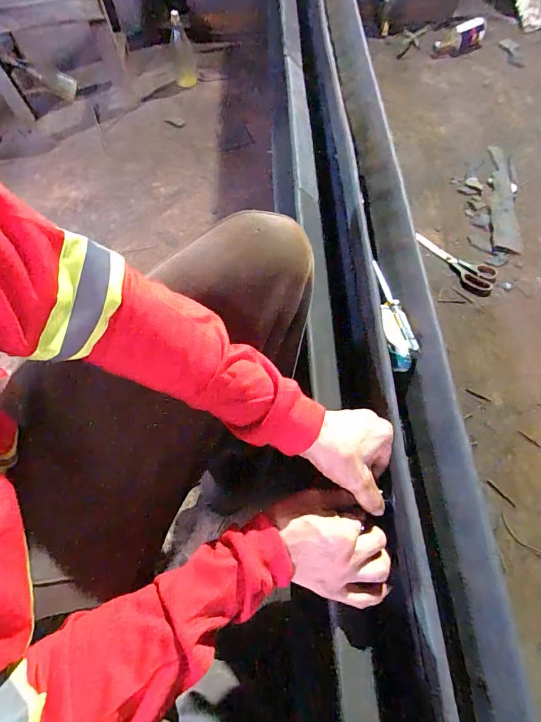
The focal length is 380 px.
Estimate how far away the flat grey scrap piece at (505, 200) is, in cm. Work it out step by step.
Edges: (500, 148), (505, 253)
Actual size ≈ 26.1 cm
Size in the image = sqrt((505 - 500)^2 + (253 - 148)^2) = 105 px
Distance from the camera = focal length * actual size / size in the image = 380 * 26.1 / 105 = 94.5 cm
